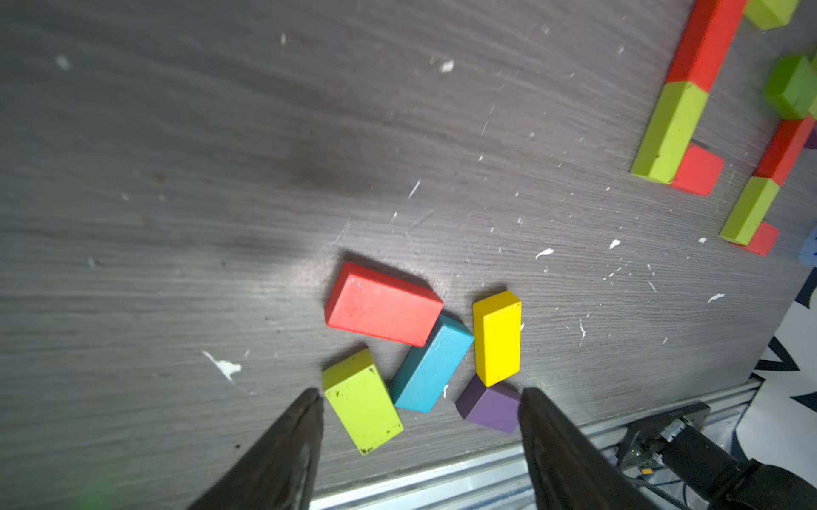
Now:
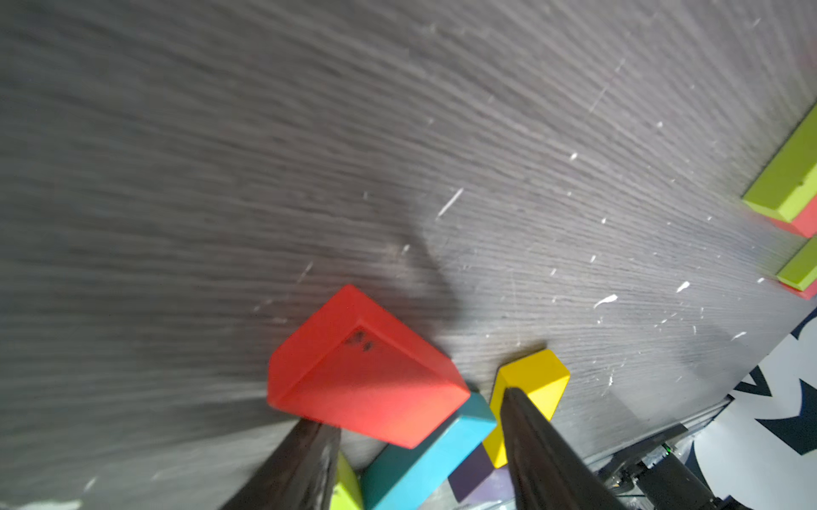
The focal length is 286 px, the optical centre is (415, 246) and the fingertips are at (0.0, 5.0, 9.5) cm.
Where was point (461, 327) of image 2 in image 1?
[437, 268]
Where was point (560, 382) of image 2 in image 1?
[513, 307]
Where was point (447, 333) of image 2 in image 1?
[427, 271]
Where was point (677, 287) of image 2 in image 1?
[609, 244]
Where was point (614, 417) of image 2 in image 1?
[606, 375]
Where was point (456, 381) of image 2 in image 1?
[434, 299]
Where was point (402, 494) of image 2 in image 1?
[416, 391]
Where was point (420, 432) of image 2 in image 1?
[416, 333]
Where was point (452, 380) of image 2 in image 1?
[432, 295]
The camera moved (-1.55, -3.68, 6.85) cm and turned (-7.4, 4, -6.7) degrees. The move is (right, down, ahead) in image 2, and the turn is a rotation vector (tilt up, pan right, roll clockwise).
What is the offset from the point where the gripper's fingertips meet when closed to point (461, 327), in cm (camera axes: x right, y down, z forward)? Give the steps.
In image 1: (437, 268)
Lens distortion: small
With the camera's turn undone = (437, 268) rotated by (7.4, -4, 6.7) degrees = (416, 232)
Parallax in y = 232 - 327 = -95 px
Pixels from centre = 232 - 246 = -14 px
Depth = (focal length × move down - pixels from centre × move ahead) / parallax = (286 × (-3.68) - (-14) × 6.85) / (-95) = (-1052.48 - (-95.9)) / (-95) = -956.58 / (-95) = 10.1 cm
Right of the camera = (x - centre x) × depth / focal length = (461 - 415) × 10.1 / 286 = 1.6 cm
Down from the camera = (y - centre y) × depth / focal length = (327 - 246) × 10.1 / 286 = 2.9 cm
Offset = (right, down, depth) - fingertips = (1.6, 2.9, 10.1) - (0.0, 5.0, 9.5) = (1.6, -2.1, 0.6) cm
Is that point where the fingertips would close? no
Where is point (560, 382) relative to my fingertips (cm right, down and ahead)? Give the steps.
In image 1: (513, 307)
Lens distortion: small
With the camera's turn undone = (513, 307) rotated by (7.4, -4, 6.7) degrees = (484, 278)
Parallax in y = 278 - 382 = -104 px
Pixels from centre = 278 - 246 = 32 px
Depth = (focal length × move down - pixels from centre × move ahead) / parallax = (286 × (-3.68) - 32 × 6.85) / (-104) = (-1052.48 - 219.2) / (-104) = -1271.68 / (-104) = 12.2 cm
Right of the camera ≈ 6.2 cm
Down from the camera ≈ 5.5 cm
Offset = (right, down, depth) - fingertips = (6.2, 5.5, 12.2) - (0.0, 5.0, 9.5) = (6.2, 0.5, 2.7) cm
Is that point where the fingertips would close? no
